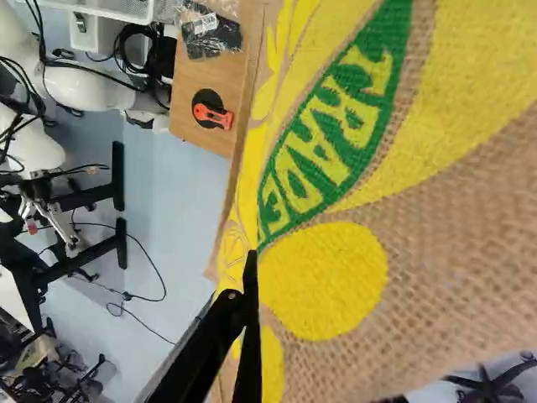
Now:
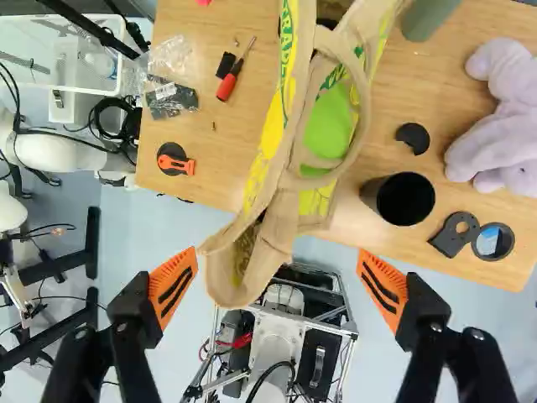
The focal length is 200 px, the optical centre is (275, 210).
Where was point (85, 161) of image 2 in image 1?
[113, 100]
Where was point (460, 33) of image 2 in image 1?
out of view
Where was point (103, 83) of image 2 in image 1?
[129, 5]
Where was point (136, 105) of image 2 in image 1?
[163, 33]
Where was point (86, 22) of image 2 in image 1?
out of view
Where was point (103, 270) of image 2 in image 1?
[130, 204]
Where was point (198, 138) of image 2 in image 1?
[238, 88]
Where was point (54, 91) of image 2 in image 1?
[76, 13]
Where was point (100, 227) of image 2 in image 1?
[125, 164]
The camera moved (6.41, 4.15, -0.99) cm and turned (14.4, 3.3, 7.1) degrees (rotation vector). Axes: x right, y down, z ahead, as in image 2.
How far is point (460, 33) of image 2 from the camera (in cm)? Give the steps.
Same point in image 1: out of view, so can't triangulate
Depth ≈ 40.4 cm
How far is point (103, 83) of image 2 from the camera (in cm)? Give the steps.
Same point in image 1: (129, 5)
Lens distortion: too large to triangulate
Depth ≈ 64.1 cm
